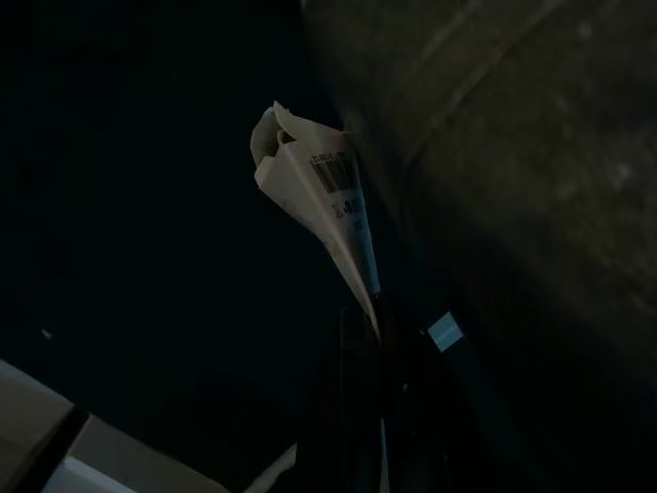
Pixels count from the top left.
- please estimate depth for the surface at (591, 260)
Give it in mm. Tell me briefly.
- 89 millimeters from the camera.
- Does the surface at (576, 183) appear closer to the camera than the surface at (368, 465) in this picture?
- Nope.
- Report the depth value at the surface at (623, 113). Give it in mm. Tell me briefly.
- Somewhere near 83 millimeters.
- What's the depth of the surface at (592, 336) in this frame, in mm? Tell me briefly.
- Maybe 89 millimeters.
